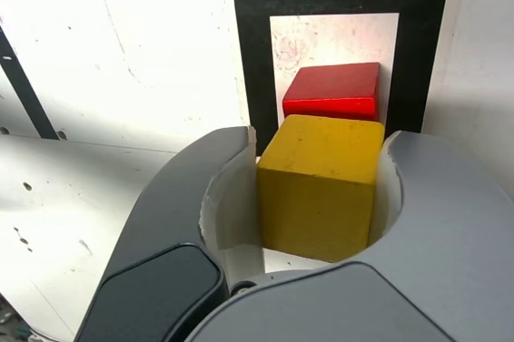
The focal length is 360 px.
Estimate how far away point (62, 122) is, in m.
0.274
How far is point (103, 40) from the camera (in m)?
0.217
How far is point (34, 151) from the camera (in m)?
0.308
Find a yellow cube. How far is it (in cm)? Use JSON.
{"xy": [320, 183], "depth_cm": 11.3}
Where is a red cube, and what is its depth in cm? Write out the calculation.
Pixel: (333, 90)
Endpoints: (286, 91), (378, 91)
Span in the image = 378 - 286 = 92 px
Physical span ≈ 4.1 cm
Distance = focal length · physical span / span in the image = 360 · 4.1 / 92 = 16.0 cm
